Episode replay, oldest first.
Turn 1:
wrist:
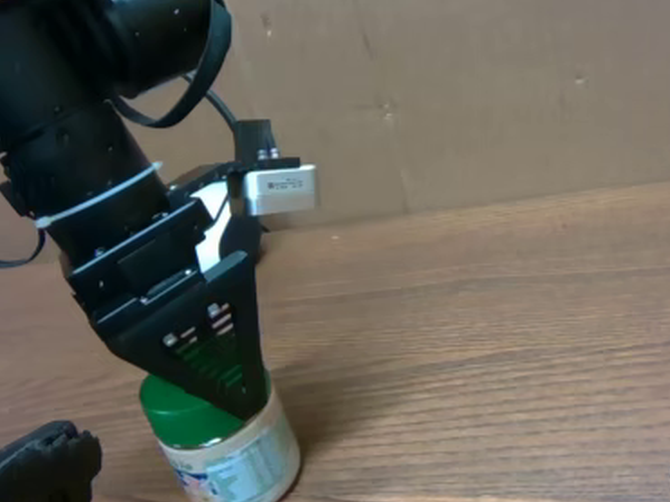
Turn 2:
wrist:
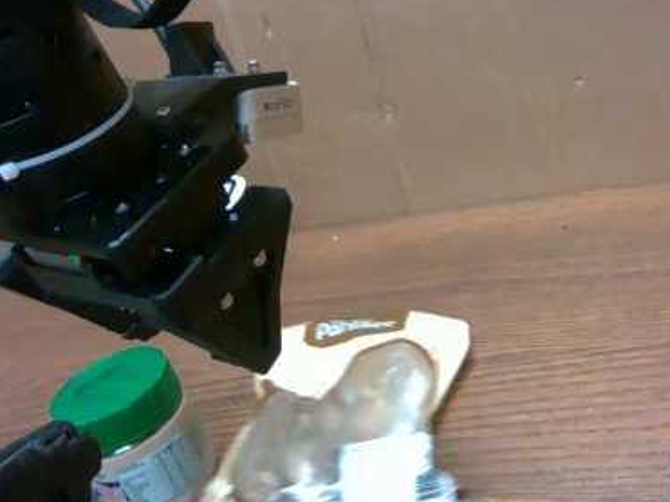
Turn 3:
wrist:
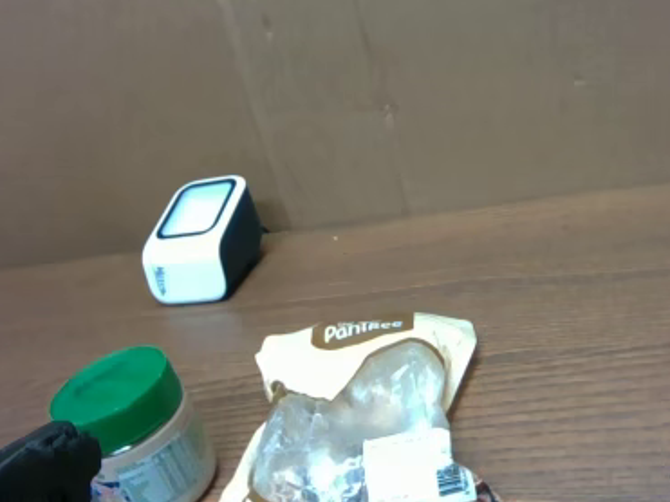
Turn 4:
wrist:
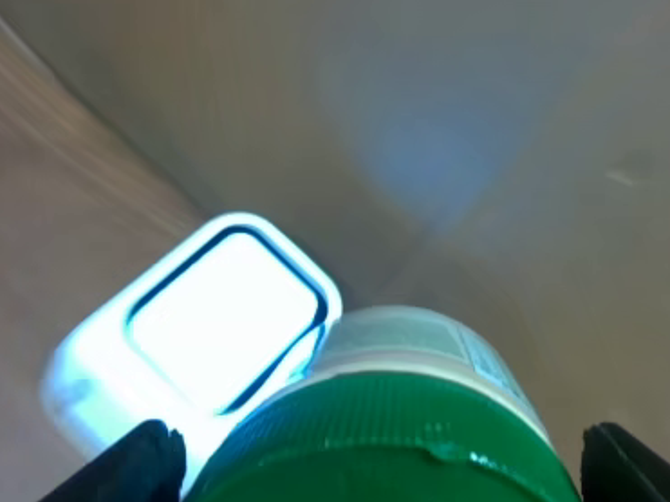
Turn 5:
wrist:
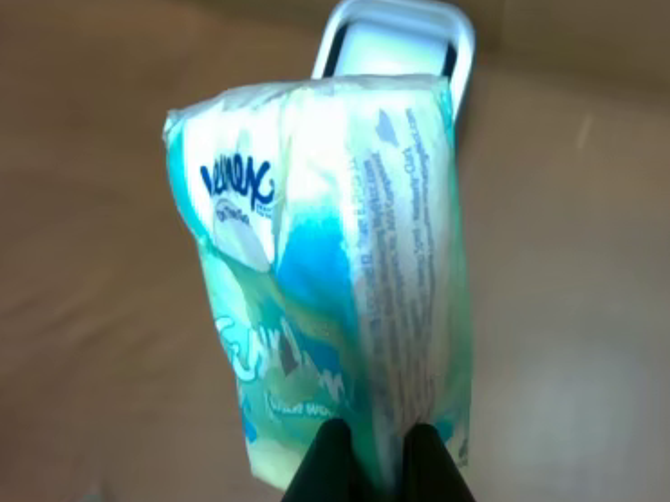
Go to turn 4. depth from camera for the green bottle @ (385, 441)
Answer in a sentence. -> The camera is separated from the green bottle @ (385, 441) by 6.9 cm.
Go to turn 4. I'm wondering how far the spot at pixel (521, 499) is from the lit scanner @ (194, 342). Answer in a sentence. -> The straight-line distance between the lit scanner @ (194, 342) and the spot at pixel (521, 499) is 22.7 cm.
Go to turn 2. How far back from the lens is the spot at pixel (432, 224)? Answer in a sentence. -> The depth of the spot at pixel (432, 224) is 61.2 cm.
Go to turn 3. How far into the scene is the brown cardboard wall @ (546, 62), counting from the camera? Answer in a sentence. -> Along the camera's viewing axis, the brown cardboard wall @ (546, 62) is 53.7 cm out.
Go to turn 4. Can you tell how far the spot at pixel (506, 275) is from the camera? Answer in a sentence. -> The range from the camera to the spot at pixel (506, 275) is 29.5 cm.
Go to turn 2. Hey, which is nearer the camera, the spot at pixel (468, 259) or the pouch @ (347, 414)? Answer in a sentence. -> Comparing how far the spot at pixel (468, 259) and the pouch @ (347, 414) are from the camera, the nearer is the pouch @ (347, 414).
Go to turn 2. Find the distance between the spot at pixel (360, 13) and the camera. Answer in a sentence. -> The distance from the camera to the spot at pixel (360, 13) is 56.8 cm.
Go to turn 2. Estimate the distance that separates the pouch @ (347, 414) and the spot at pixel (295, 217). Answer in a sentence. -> A straight line from the pouch @ (347, 414) to the spot at pixel (295, 217) would be 40.2 cm long.
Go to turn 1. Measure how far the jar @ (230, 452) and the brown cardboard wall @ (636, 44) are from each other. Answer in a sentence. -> In the real scene, the jar @ (230, 452) and the brown cardboard wall @ (636, 44) are separated by 48.2 cm, point to point.
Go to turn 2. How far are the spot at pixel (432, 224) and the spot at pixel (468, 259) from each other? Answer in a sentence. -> The spot at pixel (468, 259) lies at a distance from the spot at pixel (432, 224) of about 9.4 cm.
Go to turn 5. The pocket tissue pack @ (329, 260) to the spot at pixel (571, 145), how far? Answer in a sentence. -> Taking depth into account, the pocket tissue pack @ (329, 260) and the spot at pixel (571, 145) are 33.4 cm apart.
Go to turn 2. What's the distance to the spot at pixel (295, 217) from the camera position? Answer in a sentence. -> The range from the camera to the spot at pixel (295, 217) is 70.2 cm.
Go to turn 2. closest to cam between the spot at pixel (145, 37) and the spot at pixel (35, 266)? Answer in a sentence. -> Between the spot at pixel (35, 266) and the spot at pixel (145, 37), the nearer to the camera turns out to be the spot at pixel (35, 266).
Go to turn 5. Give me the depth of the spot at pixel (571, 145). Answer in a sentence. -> The spot at pixel (571, 145) sits 36.6 cm from the camera.
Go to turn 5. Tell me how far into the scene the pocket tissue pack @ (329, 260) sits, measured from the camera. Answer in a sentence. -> Seen from the camera, the pocket tissue pack @ (329, 260) lies at a depth of 7.8 cm.
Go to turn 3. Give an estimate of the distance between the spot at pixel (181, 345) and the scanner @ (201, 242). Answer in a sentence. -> A straight line from the spot at pixel (181, 345) to the scanner @ (201, 242) would be 10.1 cm long.
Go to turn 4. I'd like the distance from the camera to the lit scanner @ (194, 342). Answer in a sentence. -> The lit scanner @ (194, 342) lies at roughly 27.7 cm from the camera.
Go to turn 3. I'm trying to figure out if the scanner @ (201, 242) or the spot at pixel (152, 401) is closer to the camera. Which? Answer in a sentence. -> Of the scanner @ (201, 242) and the spot at pixel (152, 401), nearest the camera position is the spot at pixel (152, 401).
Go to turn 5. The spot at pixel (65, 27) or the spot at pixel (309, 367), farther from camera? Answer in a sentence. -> Between the spot at pixel (65, 27) and the spot at pixel (309, 367), the greater distance from the camera belongs to the spot at pixel (65, 27).
